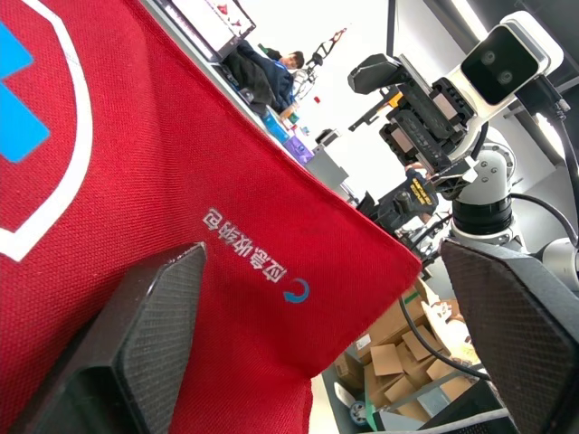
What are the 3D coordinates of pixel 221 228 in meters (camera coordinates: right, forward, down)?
(-0.023, 0.114, 0.003)

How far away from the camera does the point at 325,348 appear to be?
0.383ft

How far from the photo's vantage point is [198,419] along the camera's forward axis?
0.299 feet

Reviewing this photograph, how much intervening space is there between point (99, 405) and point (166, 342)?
0.054 ft

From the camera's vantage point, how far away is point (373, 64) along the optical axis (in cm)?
22.6

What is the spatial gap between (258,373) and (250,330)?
0.013 meters

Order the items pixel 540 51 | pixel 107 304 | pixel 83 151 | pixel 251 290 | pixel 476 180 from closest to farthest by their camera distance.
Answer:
1. pixel 107 304
2. pixel 83 151
3. pixel 251 290
4. pixel 540 51
5. pixel 476 180

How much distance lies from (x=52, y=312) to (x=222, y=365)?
1.95 inches

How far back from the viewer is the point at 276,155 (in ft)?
0.392

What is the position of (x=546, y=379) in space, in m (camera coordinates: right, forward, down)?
(0.045, 0.062, 0.028)

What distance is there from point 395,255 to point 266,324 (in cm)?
4.7

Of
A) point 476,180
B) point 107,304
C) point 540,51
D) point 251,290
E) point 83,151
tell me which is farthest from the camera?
point 476,180

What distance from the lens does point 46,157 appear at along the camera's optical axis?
78mm

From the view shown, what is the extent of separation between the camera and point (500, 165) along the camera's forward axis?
0.308m

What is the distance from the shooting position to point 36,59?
87mm

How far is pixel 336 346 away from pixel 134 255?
6.9 cm

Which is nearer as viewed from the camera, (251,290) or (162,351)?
(162,351)

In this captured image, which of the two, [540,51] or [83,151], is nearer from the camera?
[83,151]

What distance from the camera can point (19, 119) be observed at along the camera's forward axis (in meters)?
0.076

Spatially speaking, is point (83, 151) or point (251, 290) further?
point (251, 290)

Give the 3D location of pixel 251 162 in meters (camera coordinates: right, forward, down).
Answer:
(-0.013, 0.119, -0.019)

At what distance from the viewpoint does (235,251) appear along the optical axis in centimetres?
11.4

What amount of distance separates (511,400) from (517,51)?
223 millimetres
